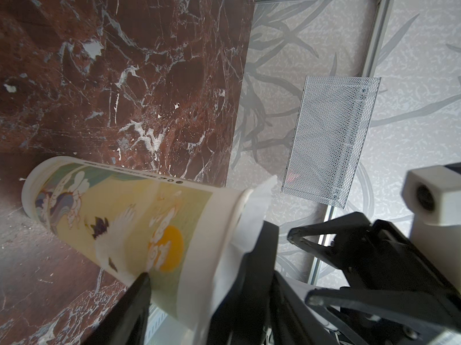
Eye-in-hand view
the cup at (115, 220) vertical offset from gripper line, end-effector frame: 1.6 cm up
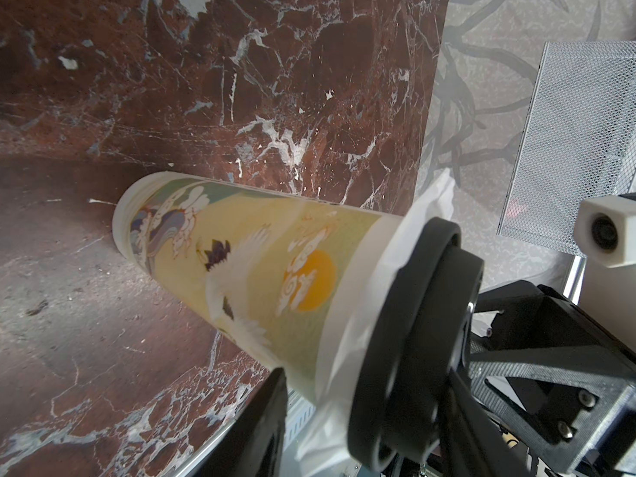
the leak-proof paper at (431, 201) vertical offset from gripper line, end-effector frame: 4.5 cm up
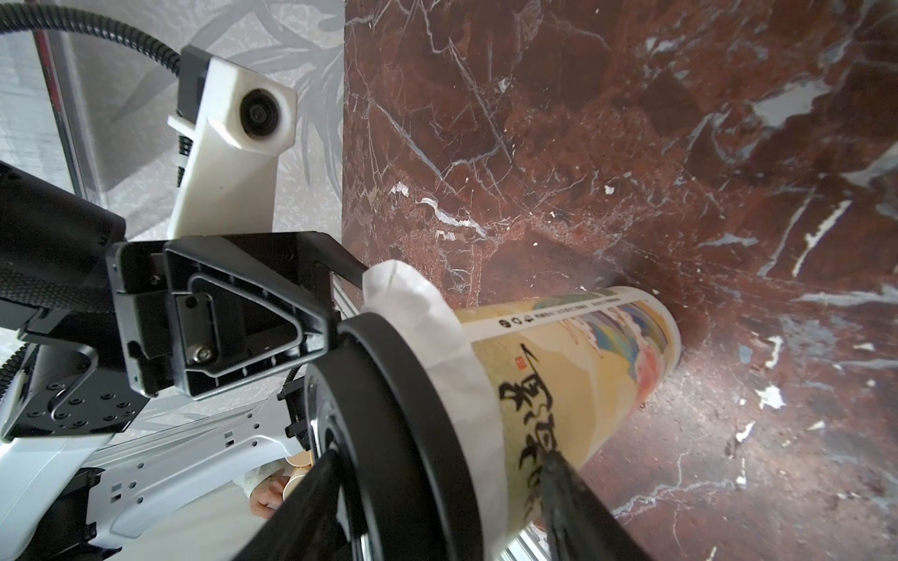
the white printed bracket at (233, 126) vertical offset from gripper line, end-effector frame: 8.3 cm up
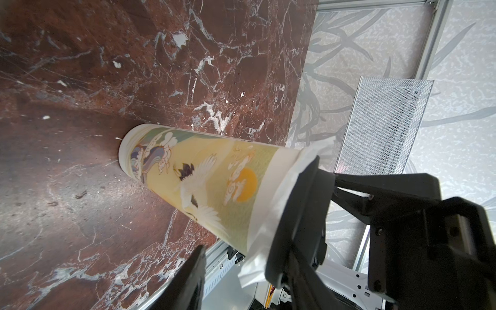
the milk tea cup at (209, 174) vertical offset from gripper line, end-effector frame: 2.9 cm up
